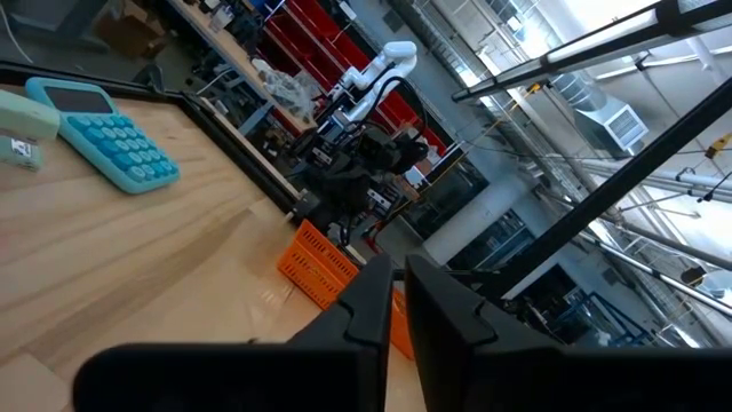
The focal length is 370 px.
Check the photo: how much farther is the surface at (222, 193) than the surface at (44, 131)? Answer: 28.6 centimetres
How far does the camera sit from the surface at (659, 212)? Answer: 408.7 centimetres
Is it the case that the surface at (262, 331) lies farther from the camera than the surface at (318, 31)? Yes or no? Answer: no
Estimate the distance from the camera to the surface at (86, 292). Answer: 29.0 centimetres
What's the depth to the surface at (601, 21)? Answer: 290.0 centimetres
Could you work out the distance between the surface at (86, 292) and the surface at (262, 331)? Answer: 19.0 centimetres
